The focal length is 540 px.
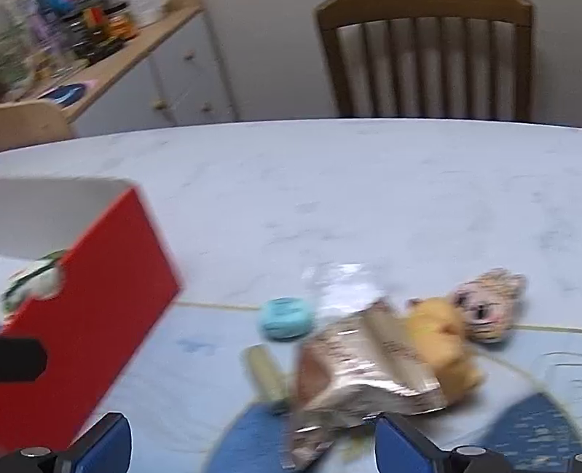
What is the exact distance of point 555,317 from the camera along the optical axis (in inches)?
14.00

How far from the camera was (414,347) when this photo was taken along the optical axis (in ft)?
1.011

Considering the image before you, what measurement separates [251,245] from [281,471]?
0.224m

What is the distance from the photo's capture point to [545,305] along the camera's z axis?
0.366 metres

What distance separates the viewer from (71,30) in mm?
1038

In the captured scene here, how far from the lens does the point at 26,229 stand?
50.4 centimetres

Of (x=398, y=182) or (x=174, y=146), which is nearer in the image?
(x=398, y=182)

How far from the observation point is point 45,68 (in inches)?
39.91

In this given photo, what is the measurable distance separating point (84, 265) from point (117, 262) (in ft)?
0.110

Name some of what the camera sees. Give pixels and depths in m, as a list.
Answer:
- yellow plush toy (442, 339): 0.303 m
- olive cylinder (266, 376): 0.343 m
- crumpled silver foil pouch (358, 376): 0.298 m
- teal case (288, 315): 0.381 m

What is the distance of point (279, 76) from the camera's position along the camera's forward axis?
1317mm

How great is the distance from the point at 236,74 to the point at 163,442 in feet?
3.754

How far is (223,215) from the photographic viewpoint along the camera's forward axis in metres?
0.530

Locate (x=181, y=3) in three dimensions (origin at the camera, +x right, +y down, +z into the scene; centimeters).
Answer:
(-25.2, -56.2, 120.2)

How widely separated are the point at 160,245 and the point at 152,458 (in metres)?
0.168

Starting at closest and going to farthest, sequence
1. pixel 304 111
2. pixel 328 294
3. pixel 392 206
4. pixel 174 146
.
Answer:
pixel 328 294
pixel 392 206
pixel 174 146
pixel 304 111

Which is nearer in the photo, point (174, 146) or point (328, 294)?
point (328, 294)

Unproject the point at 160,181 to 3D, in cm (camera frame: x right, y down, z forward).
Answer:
(-14.8, -6.5, 61.2)
